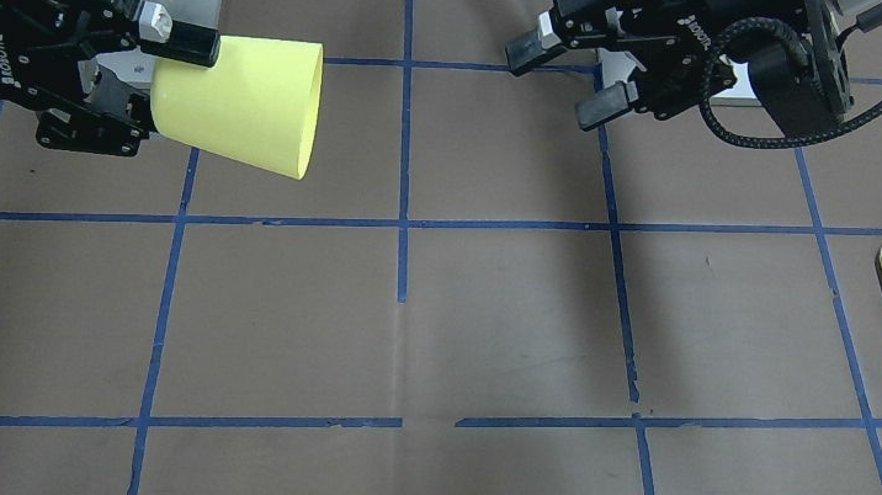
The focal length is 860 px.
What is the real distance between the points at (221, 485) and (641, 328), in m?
0.455
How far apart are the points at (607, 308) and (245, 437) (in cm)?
40.0
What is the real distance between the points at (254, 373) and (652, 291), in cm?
43.3
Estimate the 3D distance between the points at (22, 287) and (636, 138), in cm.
71.2
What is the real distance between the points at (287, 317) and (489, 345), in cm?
21.5
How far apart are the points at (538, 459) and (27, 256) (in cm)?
58.8
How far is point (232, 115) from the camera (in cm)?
46.9
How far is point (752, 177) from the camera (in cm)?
103.1
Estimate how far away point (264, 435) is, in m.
0.837
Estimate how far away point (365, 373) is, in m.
0.874
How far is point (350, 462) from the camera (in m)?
0.828
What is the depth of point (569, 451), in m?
0.841
